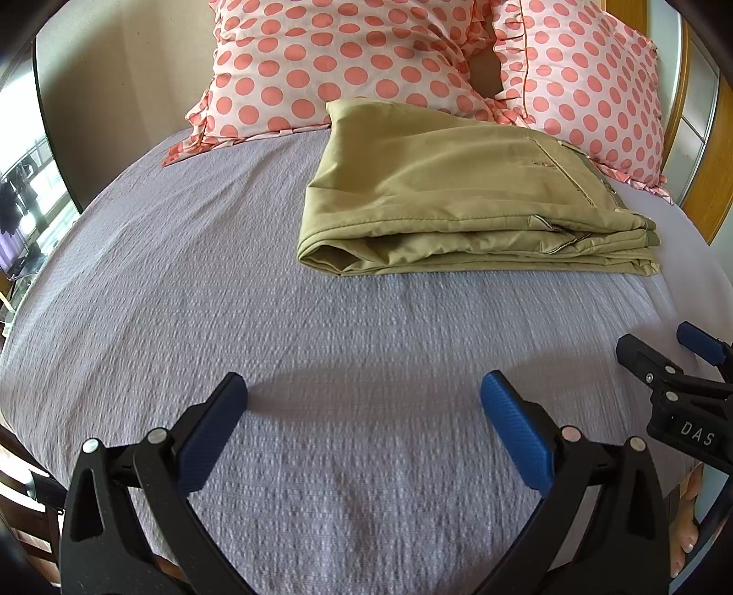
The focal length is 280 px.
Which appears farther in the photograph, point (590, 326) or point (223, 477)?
point (590, 326)

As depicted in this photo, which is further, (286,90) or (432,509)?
(286,90)

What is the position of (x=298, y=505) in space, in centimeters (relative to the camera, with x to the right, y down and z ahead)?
(-2.5, 7.6, 8.1)

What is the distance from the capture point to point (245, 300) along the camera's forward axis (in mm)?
138

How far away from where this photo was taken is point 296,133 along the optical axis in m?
0.296

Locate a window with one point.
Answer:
(27, 206)

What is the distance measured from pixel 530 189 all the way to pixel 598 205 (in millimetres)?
82

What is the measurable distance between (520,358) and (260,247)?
15.8 centimetres

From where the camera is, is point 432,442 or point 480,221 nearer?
point 432,442

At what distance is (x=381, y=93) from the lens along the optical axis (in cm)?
28.2

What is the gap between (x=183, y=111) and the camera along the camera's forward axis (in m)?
0.412

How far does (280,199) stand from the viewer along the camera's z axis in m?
0.201

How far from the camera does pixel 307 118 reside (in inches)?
11.50

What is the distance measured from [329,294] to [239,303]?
0.157ft

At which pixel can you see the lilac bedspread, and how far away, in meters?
(229, 298), 0.138 meters

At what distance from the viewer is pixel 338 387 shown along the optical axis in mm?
112

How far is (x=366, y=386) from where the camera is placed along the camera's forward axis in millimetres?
112

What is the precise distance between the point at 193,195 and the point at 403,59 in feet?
1.012

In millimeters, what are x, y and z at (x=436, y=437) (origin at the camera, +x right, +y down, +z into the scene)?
(28, 54, 98)
